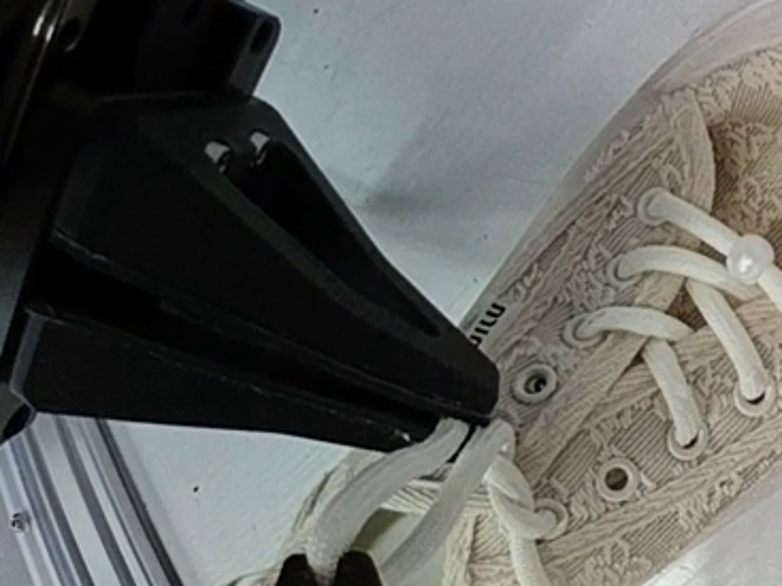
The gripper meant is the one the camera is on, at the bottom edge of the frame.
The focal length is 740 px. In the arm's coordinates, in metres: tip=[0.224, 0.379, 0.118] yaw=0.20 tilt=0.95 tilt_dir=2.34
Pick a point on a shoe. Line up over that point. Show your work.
Shoe: at (761, 243)
Going straight down, the gripper lands at: (348, 575)
Error right in the image ~ 0.054 m
Error up in the image ~ 0.050 m
Image right, in the arm's axes = (cos(yaw), sin(yaw)) = (cos(0.20), sin(0.20)) = (0.980, 0.199)
Image up, in the arm's axes = (-sin(yaw), cos(yaw)) = (-0.199, 0.980)
Move = error right * image right + error up * image up = 0.054 * (0.980, 0.199) + 0.050 * (-0.199, 0.980) = (0.043, 0.060) m
Target = tip + move = (0.224, 0.379) + (0.043, 0.060) = (0.267, 0.439) m
Distance to move = sqrt(0.043**2 + 0.060**2) = 0.074 m
Lined up before the move (within 0.02 m)? 0.074 >= 0.02, so no
